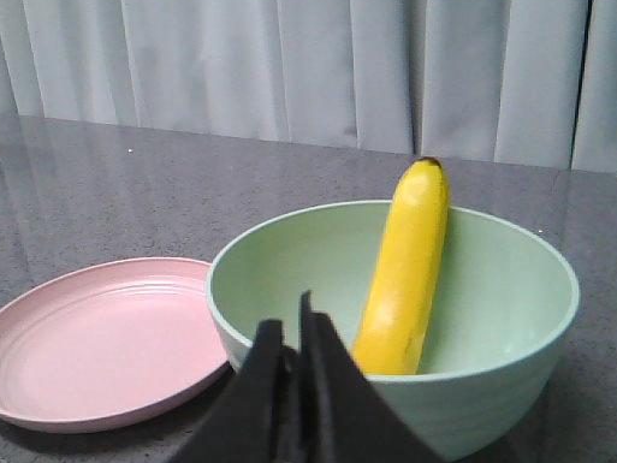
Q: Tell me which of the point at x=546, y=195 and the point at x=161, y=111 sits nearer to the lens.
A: point at x=546, y=195
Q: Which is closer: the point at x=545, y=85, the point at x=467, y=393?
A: point at x=467, y=393
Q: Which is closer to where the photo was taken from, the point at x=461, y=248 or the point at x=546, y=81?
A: point at x=461, y=248
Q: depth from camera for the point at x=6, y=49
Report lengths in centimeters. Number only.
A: 114.7
